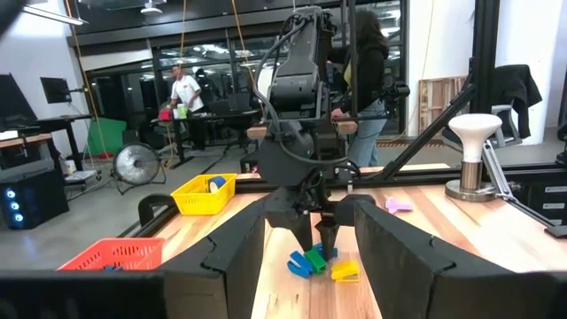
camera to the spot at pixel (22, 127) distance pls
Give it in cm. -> 316.3cm or so.
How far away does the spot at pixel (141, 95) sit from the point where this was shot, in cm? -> About 480.8cm from the camera.
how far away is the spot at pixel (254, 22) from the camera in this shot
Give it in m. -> It's roughly 4.630m from the lens.
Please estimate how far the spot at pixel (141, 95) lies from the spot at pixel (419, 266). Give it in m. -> Somewhere around 5.466m.
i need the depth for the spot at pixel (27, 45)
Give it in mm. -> Looks like 3613mm.
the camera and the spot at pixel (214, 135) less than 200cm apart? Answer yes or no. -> No.
